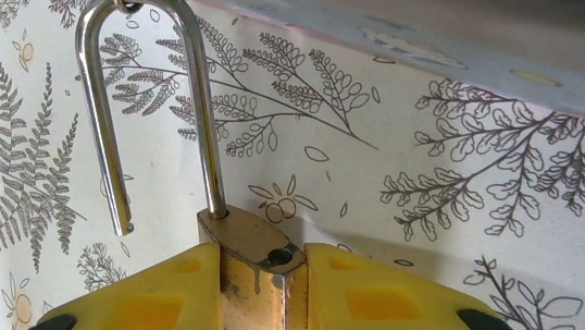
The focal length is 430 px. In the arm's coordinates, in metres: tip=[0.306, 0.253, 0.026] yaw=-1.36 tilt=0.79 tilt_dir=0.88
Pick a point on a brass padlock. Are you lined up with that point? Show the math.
Brass padlock: pixel (257, 295)
Where the gripper would land if lowered straight down: (265, 266)
Gap right in the picture ≈ 0.002 m
Gap up in the picture ≈ -0.005 m
Picture right, in the arm's axes = (cos(yaw), sin(yaw)) = (cos(-1.36), sin(-1.36)) = (0.209, -0.978)
Picture up, in the arm's axes = (-sin(yaw), cos(yaw)) = (0.978, 0.209)
Move = gap right × picture right + gap up × picture up = 0.002 × (0.209, -0.978) + (-0.005) × (0.978, 0.209) = (-0.004, -0.003) m
Target = tip + move = (0.306, 0.253) + (-0.004, -0.003) = (0.302, 0.250) m
Distance to move = √((-0.004)² + (-0.003)²) = 0.005 m
Lined up (within 0.02 m)? 0.005 < 0.02, so yes
